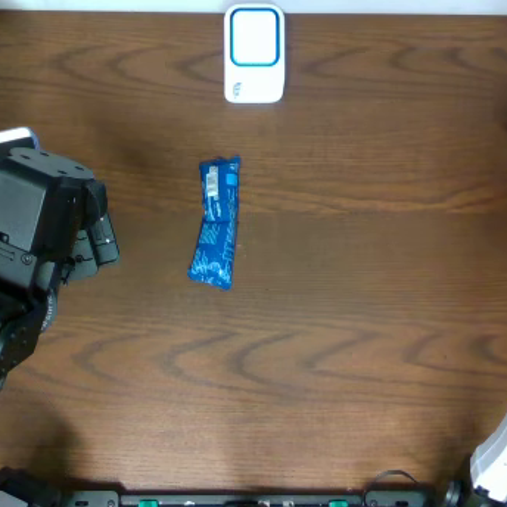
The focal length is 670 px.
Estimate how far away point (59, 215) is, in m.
0.44
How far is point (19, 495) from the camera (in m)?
0.68
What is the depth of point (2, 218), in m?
0.42
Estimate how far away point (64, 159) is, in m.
0.47
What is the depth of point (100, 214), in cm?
57.6
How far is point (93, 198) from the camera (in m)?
0.57
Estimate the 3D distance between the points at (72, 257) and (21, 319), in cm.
15.9
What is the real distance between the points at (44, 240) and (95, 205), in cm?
13.8
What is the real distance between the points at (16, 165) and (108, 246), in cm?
17.6
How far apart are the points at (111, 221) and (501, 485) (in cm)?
46.3
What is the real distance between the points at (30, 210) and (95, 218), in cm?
15.8
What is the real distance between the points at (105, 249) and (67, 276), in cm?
4.1
